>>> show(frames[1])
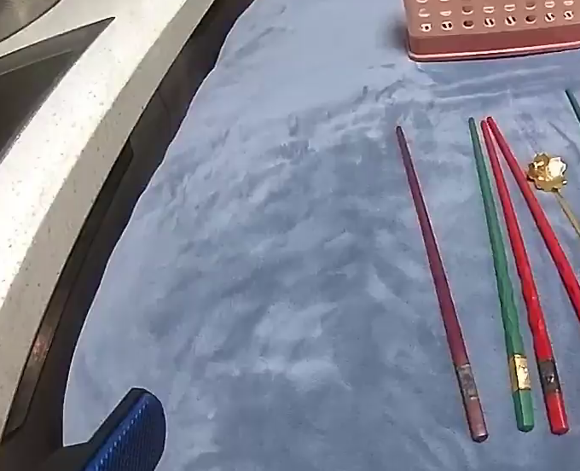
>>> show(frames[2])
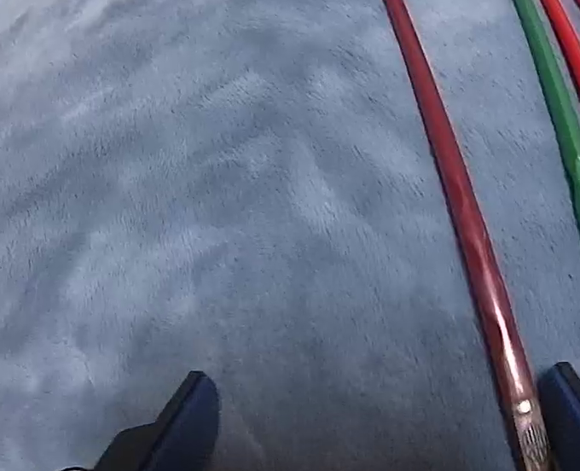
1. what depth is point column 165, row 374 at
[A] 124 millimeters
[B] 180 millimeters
[A] 124 millimeters
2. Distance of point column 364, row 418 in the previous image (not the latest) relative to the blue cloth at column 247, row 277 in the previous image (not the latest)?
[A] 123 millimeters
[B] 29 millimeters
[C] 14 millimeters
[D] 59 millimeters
[A] 123 millimeters
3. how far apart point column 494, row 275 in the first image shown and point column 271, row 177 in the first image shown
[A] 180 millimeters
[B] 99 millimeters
[A] 180 millimeters
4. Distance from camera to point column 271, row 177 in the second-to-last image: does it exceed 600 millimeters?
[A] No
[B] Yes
[A] No
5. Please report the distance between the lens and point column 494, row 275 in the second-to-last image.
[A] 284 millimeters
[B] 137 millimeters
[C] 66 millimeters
[A] 284 millimeters
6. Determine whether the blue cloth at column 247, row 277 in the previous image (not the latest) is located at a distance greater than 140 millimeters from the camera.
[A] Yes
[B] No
[A] Yes
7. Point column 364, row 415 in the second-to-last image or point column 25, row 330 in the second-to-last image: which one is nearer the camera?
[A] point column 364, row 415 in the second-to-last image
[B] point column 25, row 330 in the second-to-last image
[A] point column 364, row 415 in the second-to-last image
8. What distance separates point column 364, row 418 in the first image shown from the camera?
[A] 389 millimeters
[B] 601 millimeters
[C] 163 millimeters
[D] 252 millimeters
[D] 252 millimeters
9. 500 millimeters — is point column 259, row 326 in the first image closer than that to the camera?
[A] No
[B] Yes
[B] Yes
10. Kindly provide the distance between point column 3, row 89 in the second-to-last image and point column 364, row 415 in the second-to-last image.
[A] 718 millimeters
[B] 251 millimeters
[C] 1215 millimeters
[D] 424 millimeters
[A] 718 millimeters
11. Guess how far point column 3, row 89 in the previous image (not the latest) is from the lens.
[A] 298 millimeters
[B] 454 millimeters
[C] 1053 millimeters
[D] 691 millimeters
[D] 691 millimeters
